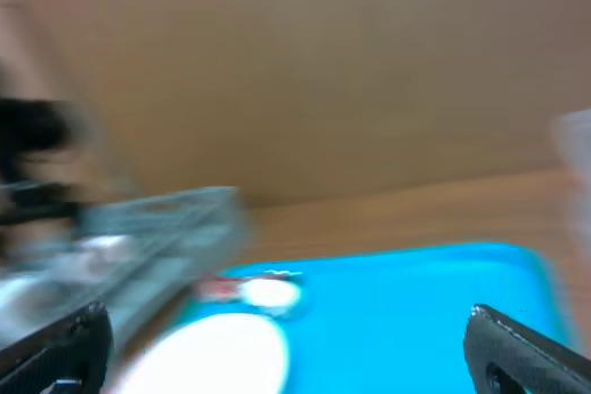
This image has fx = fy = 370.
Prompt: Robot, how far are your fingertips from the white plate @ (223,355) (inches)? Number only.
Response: 13.2

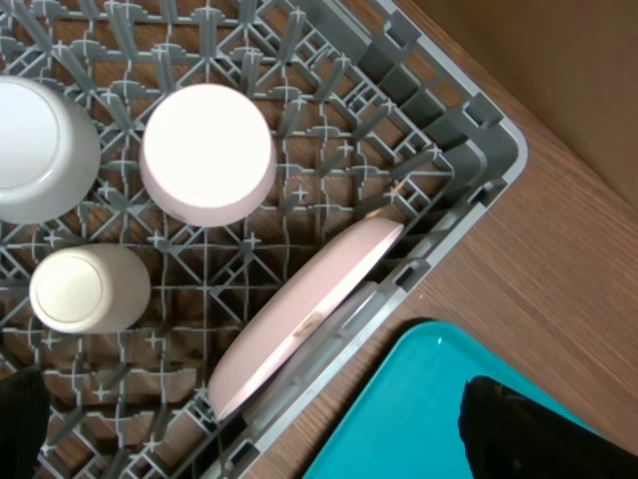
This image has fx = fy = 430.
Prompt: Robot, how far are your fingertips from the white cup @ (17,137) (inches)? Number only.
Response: 11.8

